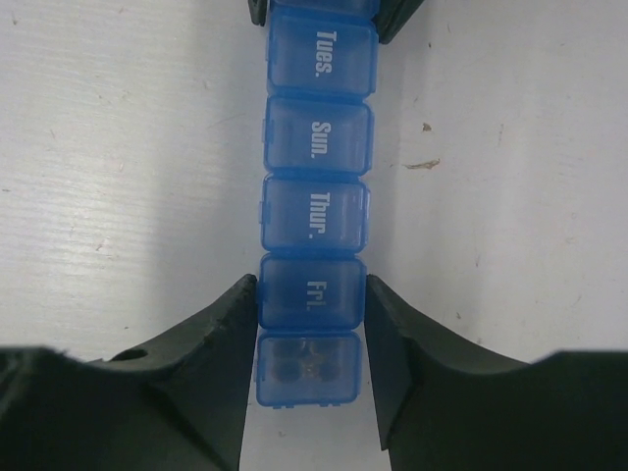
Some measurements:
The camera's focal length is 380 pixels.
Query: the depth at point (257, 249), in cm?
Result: It's roughly 16cm from the lens.
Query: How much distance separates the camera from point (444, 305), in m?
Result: Depth: 0.17m.
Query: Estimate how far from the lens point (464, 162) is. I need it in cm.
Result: I'd estimate 17cm.
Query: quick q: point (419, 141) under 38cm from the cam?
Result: Yes
